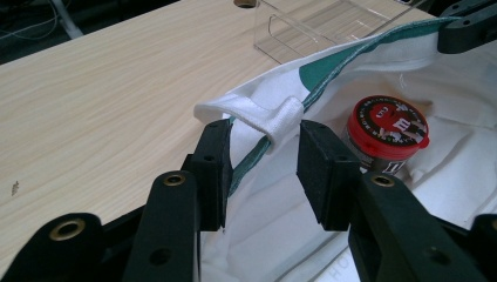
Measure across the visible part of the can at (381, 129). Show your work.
Actual size ≈ 6.5 cm
Edges: (357, 102), (407, 159)
Size in pixels = √((407 - 357)² + (159 - 102)²) = 76 px
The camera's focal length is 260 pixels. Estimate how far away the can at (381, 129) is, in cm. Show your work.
Depth = focal length · actual size / size in pixels = 260 · 6.5 / 76 = 22.2 cm
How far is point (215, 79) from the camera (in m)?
0.359
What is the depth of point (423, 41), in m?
0.155
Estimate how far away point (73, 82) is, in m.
0.344
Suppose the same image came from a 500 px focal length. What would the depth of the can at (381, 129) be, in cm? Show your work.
Depth = focal length · actual size / size in pixels = 500 · 6.5 / 76 = 42.8 cm
